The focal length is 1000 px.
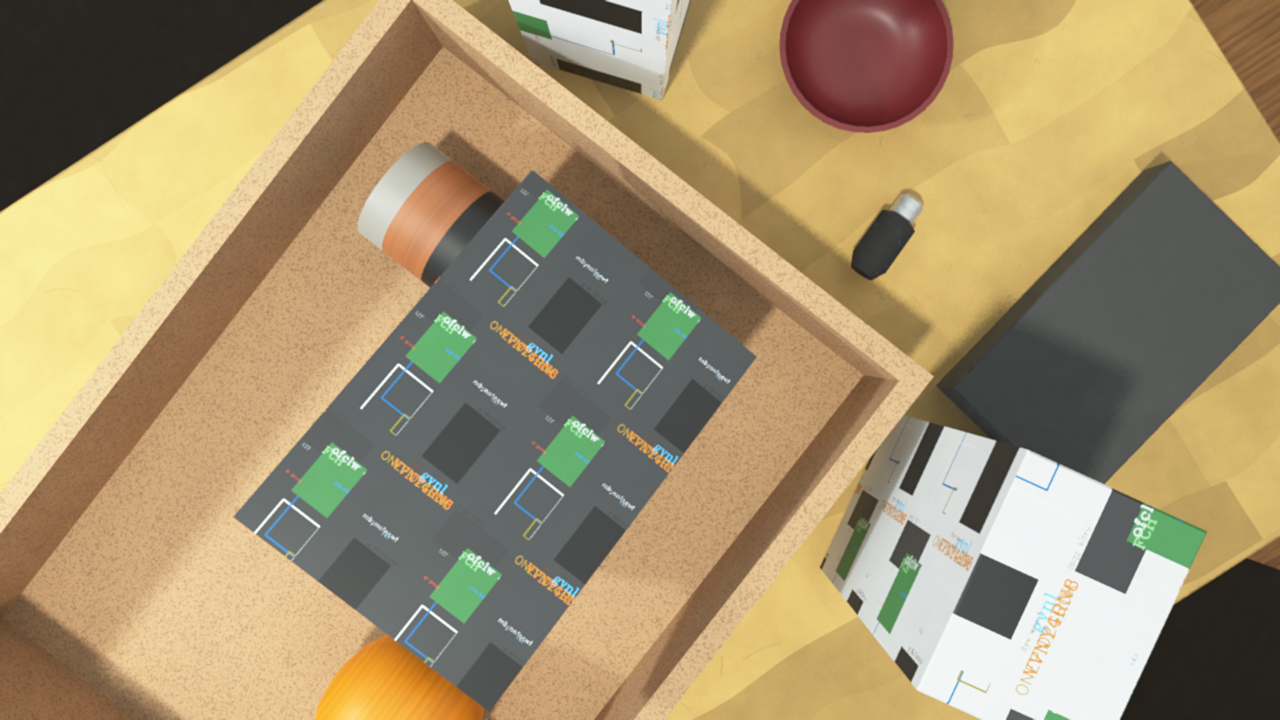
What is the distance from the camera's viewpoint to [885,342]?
44.8cm

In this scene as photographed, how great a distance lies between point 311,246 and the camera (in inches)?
20.45

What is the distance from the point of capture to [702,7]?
20.48 inches

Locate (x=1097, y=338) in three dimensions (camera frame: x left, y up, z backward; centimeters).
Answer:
(-22.8, 1.1, -49.5)

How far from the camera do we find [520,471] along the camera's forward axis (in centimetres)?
41.3

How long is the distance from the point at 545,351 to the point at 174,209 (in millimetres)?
240

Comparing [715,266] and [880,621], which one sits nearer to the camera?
[880,621]

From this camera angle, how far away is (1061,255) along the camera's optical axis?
1.710 feet

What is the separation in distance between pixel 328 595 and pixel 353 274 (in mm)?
169

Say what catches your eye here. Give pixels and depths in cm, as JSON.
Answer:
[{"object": "bowl", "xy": [866, 59], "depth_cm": 51.7}, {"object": "plug", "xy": [886, 237], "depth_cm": 50.2}]

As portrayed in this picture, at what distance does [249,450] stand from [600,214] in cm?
22.1

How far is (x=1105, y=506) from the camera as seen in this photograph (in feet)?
1.112

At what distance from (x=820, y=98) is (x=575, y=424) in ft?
0.730

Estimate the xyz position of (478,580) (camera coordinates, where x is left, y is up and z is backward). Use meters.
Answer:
(0.066, -0.090, -0.405)

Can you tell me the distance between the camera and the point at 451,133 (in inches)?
20.40

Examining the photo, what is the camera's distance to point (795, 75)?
19.93 inches

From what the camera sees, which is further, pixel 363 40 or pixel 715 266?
pixel 715 266

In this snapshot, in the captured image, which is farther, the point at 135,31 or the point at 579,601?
the point at 135,31
